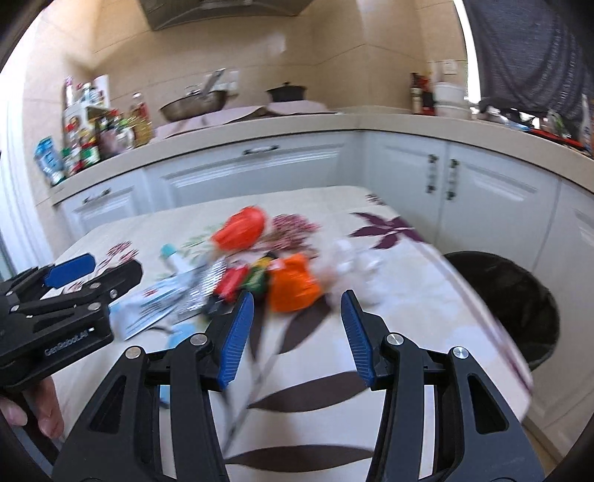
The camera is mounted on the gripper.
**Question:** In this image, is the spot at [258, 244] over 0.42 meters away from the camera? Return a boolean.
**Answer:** false

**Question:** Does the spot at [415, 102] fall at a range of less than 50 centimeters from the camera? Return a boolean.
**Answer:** false

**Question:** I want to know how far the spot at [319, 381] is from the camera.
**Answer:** roughly 13.4 centimeters

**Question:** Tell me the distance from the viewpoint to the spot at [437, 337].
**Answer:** roughly 14.7 centimeters

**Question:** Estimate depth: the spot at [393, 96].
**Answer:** roughly 85.6 centimeters

